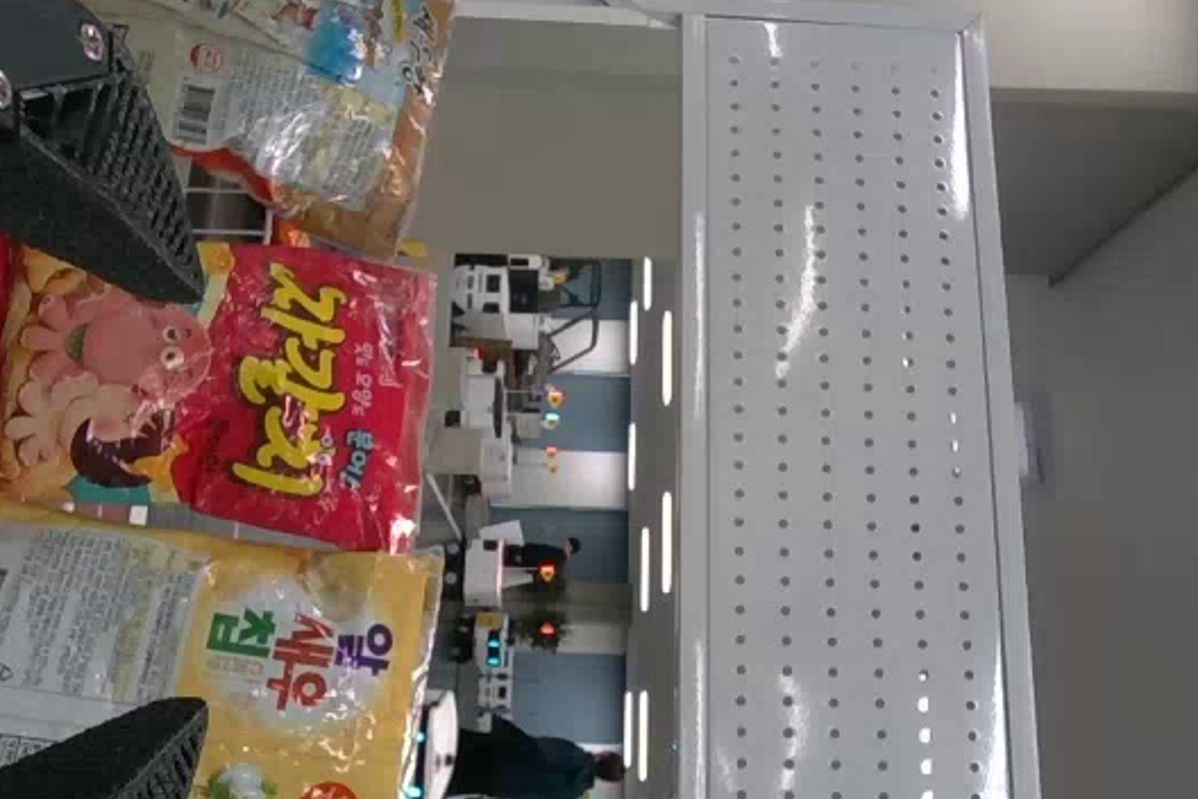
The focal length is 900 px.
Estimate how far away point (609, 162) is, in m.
2.188
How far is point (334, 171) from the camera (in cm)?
48.9
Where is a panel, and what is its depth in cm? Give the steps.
Position in the image: (856, 527)
Edge pixels: (684, 529), (1022, 526)
Span in pixels = √((1022 − 684)² + (529 − 526)²) = 338 px
Actual span ≈ 18.7 cm
Distance = focal length × actual span / span in pixels = 900 × 18.7 / 338 = 49.8 cm
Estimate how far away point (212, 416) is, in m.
0.427
